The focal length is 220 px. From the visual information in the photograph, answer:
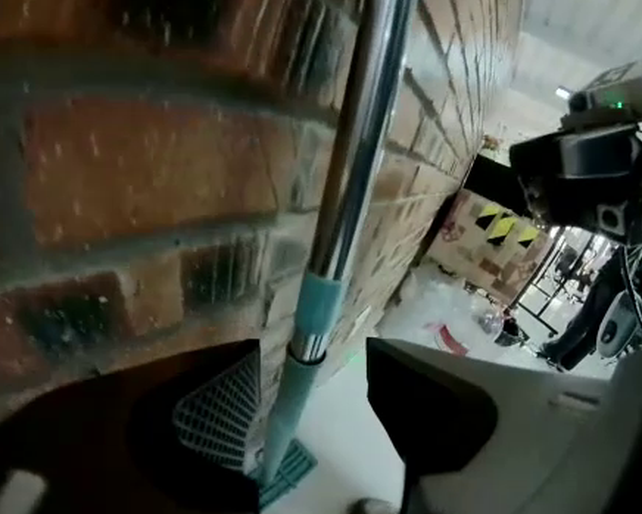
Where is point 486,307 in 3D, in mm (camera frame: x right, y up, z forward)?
(747, -243, 876)

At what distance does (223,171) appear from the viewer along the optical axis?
83mm

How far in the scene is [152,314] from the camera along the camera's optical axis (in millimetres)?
93

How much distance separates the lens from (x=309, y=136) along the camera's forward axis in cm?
10.8

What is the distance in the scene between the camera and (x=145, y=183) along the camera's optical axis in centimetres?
6.1

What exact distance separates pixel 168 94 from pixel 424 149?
32.3cm

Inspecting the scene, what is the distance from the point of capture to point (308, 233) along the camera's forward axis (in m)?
0.164

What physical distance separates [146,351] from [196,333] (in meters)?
0.032

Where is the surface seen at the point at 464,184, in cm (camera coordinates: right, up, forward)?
(91.6, 44.0, 122.2)

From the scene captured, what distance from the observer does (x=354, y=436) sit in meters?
1.520

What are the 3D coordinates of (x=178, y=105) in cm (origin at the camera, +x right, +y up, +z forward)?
(-4.6, 4.8, 5.5)

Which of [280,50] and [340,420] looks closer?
[280,50]

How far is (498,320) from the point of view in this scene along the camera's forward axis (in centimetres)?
87.3

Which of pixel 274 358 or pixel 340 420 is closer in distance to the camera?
pixel 274 358

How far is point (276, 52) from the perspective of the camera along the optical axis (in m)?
0.065

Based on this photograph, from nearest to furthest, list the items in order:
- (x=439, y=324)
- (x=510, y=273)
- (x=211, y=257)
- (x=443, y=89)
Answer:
1. (x=211, y=257)
2. (x=443, y=89)
3. (x=510, y=273)
4. (x=439, y=324)

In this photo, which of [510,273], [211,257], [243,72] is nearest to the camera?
[243,72]

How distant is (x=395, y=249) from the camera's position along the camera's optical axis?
47.9cm

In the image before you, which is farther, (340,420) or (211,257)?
(340,420)

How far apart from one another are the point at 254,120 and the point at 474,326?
3.911 ft

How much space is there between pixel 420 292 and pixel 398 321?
8.37 inches

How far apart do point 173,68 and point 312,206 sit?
11.3cm

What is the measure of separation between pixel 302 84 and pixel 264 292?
0.135 metres
